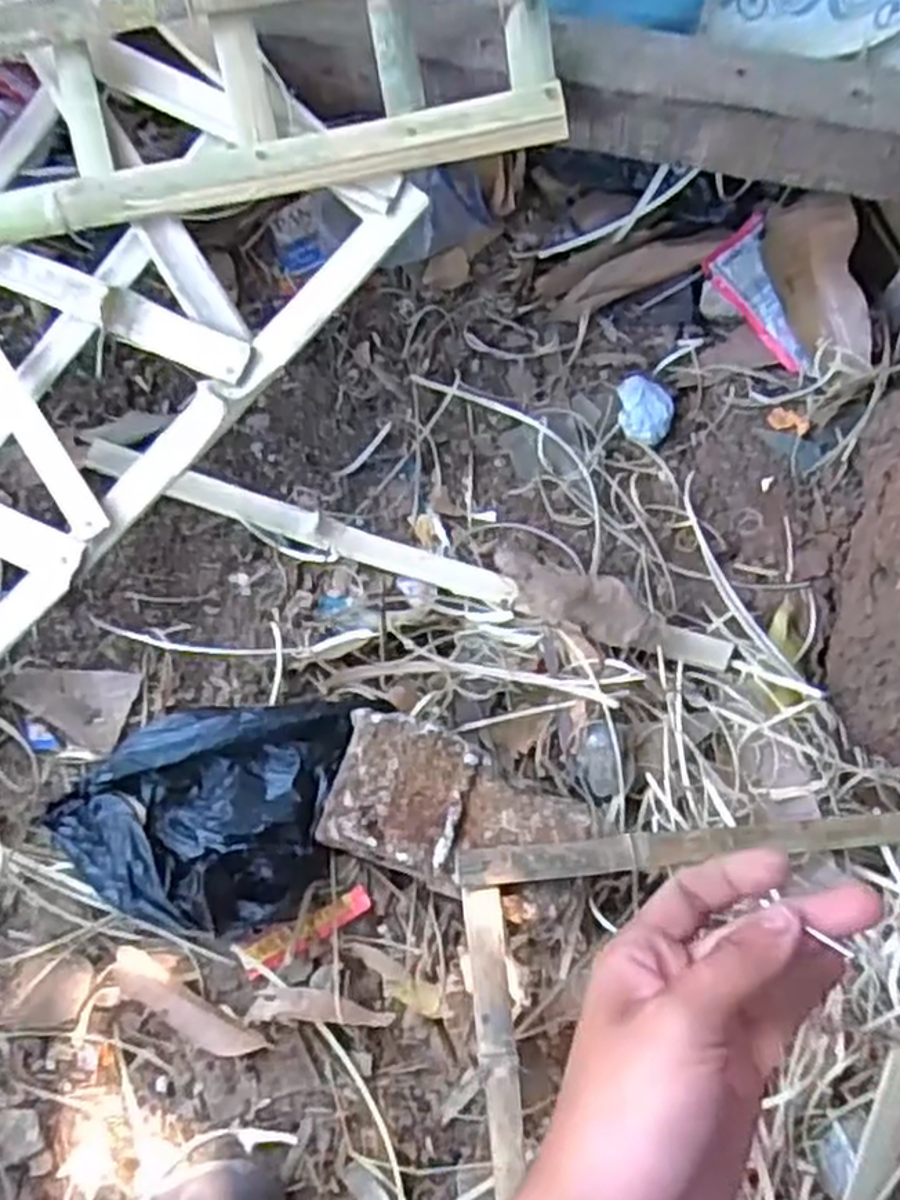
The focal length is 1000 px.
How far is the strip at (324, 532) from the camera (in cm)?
74.4
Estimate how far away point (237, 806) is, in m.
0.610
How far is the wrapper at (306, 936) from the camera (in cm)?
64.2
